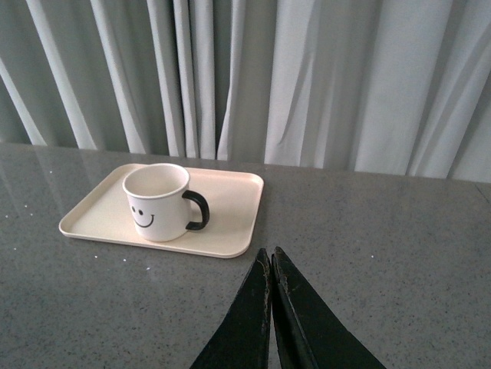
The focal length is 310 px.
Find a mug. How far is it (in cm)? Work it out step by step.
Location: (156, 187)
Endpoints: (154, 165), (178, 237)
Size in pixels = √((178 - 154)² + (237 - 165)²) = 76 px
Physical size ≈ 12.0 cm
Depth = focal length · physical size / size in pixels = 310 · 12.0 / 76 = 48.9 cm
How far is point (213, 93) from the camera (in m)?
0.601
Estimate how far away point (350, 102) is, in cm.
57.4
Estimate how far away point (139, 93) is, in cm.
65.2
